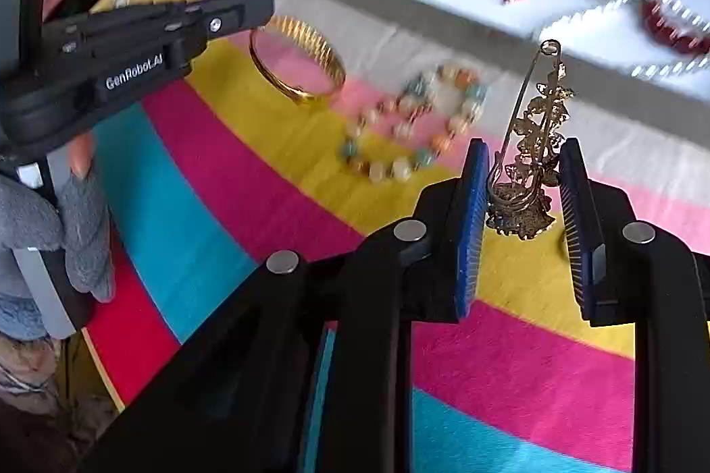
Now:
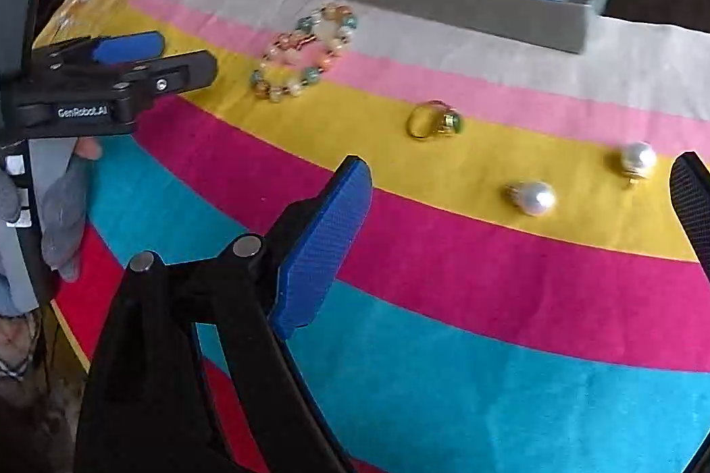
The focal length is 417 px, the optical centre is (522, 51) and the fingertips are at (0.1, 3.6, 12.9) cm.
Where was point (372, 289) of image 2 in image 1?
[519, 432]
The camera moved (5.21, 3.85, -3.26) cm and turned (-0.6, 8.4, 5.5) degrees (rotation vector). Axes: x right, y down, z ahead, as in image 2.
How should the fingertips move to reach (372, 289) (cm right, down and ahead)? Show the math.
Same point in image 1: (519, 432)
Lens distortion: too large to triangulate
Estimated depth ≈ 12.9 cm
Right of the camera ≈ -5.6 cm
Down from the camera ≈ 8.9 cm
From the fingertips = (right, down, depth) − fingertips = (-5.6, 8.9, 12.9) − (0.1, 3.6, 12.9) = (-5.7, 5.3, 0.0) cm
Is that point where the fingertips would close? no
